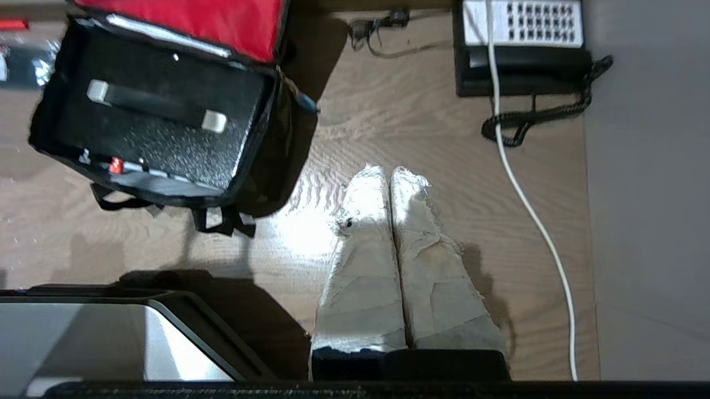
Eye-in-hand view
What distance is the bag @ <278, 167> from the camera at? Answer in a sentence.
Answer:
I'd estimate 22.1 inches.
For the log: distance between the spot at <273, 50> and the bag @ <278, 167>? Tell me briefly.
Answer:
Close to 6.7 inches.
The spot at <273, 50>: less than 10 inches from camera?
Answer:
No
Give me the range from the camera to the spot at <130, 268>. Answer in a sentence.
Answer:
I'd estimate 24.5 inches.
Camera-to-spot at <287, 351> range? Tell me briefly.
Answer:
23.7 inches or so.
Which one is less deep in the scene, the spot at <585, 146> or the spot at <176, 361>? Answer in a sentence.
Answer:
I'd say the spot at <176, 361>.
